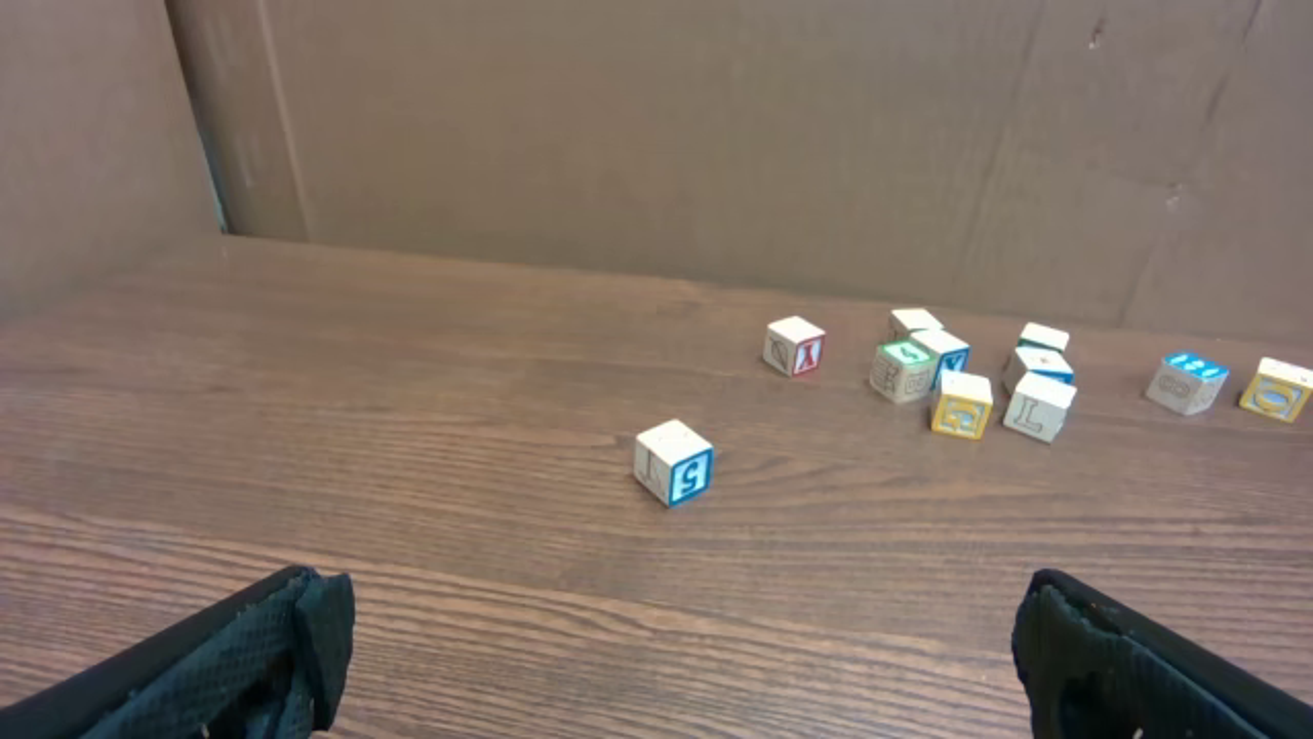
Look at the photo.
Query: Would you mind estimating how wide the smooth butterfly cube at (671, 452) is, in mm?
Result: 45 millimetres.
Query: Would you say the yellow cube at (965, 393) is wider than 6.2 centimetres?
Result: No.
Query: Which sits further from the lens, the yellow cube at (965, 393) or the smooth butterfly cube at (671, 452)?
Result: The yellow cube.
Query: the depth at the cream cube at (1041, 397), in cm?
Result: 41.8 centimetres.
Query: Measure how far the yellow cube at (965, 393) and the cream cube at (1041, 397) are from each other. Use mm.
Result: 50 millimetres.
